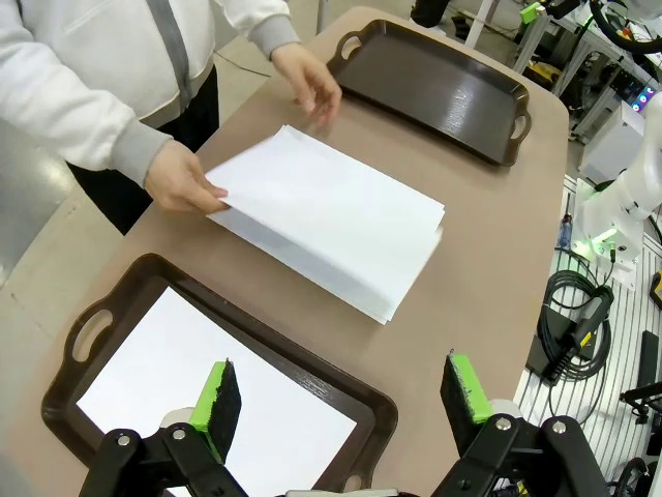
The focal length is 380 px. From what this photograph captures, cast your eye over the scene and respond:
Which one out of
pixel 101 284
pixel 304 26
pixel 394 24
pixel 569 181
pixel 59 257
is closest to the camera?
pixel 101 284

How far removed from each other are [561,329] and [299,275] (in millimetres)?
545

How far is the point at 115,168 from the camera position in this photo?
1.306 feet

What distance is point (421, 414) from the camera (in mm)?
435

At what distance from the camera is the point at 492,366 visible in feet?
1.54

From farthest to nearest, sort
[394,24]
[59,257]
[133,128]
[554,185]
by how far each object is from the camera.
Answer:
[59,257], [394,24], [554,185], [133,128]

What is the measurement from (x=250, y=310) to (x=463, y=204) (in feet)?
1.21

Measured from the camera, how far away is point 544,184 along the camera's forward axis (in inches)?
24.48

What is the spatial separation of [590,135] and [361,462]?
8.299ft

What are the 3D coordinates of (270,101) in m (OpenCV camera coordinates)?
(-0.105, -0.264, 0.626)

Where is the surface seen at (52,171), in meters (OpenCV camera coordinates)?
(-1.431, -0.406, 1.521)

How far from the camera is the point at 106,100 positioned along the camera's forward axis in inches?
14.30

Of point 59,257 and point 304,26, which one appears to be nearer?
point 59,257

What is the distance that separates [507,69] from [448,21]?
213.7 centimetres

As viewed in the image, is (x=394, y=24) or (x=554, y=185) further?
(x=394, y=24)

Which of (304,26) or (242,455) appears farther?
(304,26)

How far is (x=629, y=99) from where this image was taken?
5.239 ft

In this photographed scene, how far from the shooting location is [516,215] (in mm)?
582

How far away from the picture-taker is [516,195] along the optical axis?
602 millimetres

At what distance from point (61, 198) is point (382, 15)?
5.280 feet

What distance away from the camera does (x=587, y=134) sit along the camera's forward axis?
1.98 meters

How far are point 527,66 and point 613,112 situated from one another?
25.45 inches

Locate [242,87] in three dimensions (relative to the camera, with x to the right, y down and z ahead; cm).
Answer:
(-47.3, -88.7, 187.2)
